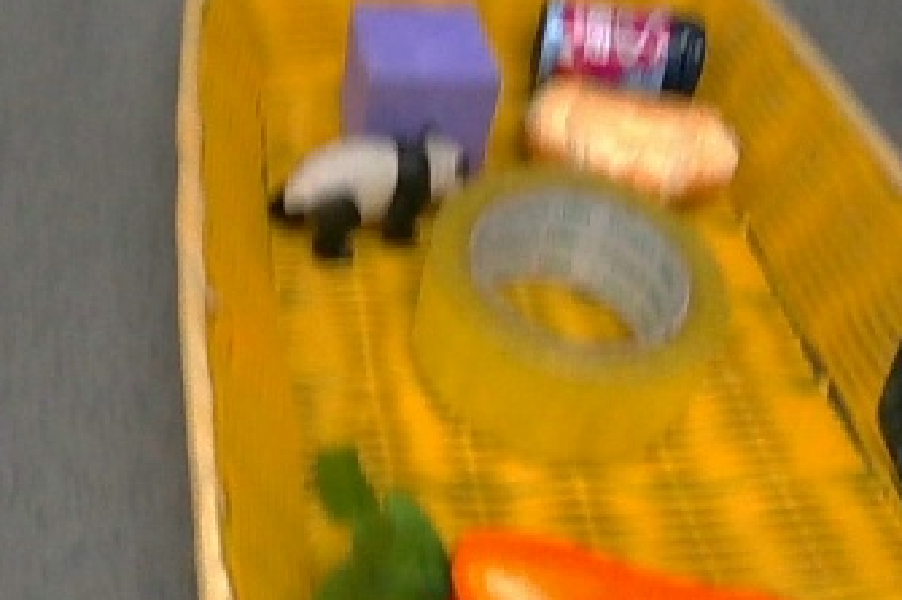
How far should I advance the hand so its fingertips are level with the yellow basket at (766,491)? [centimeters]
Around 20.6 centimeters
Does the tape appear on the left or right relative to the tool tip?
Right
Report the horizontal and vertical correction that brings the gripper in line with the yellow basket. [centimeters]
Right by 15.4 centimeters, down by 23.2 centimeters
For the gripper to line up with the tape, what vertical move in the tool frame is needed? [centimeters]
Down by 18.6 centimeters
